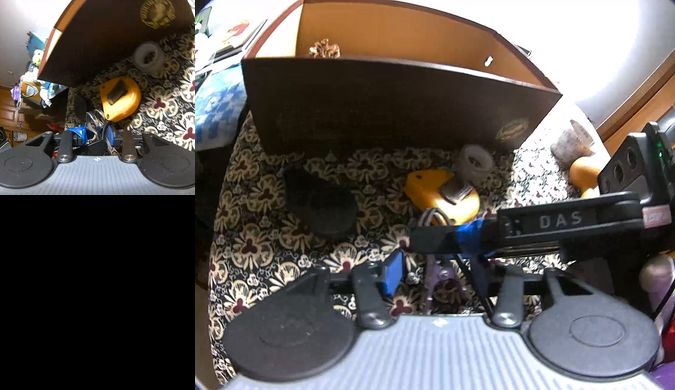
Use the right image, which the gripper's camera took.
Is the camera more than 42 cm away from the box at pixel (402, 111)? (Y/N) N
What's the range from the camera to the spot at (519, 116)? 21.9 cm
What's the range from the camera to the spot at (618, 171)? 13.6 cm
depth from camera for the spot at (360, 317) 6.0 cm
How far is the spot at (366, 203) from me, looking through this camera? 18.6 cm
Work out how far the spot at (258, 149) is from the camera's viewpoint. 16.3 cm
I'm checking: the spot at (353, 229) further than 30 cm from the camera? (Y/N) N
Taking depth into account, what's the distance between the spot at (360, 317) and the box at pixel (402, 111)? 15.4 cm
